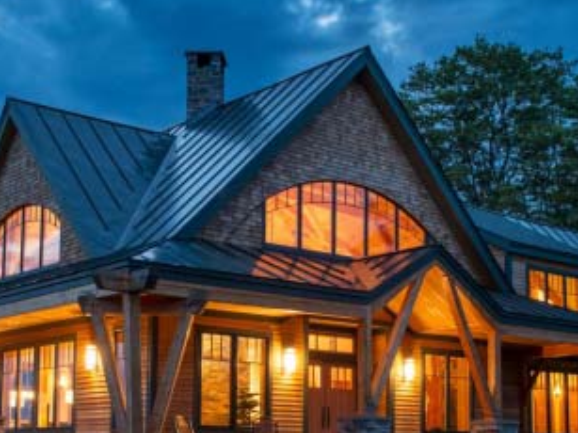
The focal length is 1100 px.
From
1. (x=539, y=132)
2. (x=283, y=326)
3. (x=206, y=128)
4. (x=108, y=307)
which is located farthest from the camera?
(x=539, y=132)

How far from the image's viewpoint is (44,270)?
70.0 ft

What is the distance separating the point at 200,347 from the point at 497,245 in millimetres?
9231

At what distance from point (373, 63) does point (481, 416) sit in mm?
7921

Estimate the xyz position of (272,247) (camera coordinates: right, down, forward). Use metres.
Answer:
(-0.31, 0.56, 20.00)

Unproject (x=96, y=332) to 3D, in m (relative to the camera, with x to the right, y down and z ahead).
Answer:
(-2.78, 1.68, 15.97)

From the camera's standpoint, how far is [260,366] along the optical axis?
19.6 meters

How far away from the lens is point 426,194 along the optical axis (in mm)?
23221

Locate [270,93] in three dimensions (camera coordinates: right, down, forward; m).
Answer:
(-0.39, -2.58, 23.45)

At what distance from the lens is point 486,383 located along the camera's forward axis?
63.8 feet

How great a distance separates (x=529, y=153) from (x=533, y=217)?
2.49 m

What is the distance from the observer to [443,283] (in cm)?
1936

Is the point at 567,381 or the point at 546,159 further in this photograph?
the point at 546,159

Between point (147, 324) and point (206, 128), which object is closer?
point (147, 324)

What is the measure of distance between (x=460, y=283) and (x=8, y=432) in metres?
9.73

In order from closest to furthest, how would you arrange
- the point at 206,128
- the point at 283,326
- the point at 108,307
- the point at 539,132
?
the point at 108,307 → the point at 283,326 → the point at 206,128 → the point at 539,132

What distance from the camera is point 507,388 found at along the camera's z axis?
2499 centimetres

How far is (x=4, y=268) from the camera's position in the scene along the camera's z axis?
76.4ft

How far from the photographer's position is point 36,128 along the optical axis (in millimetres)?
22818

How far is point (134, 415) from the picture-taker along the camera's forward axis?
1558 centimetres

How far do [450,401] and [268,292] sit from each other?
7.96 metres

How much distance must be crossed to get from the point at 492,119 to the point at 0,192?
2417 centimetres
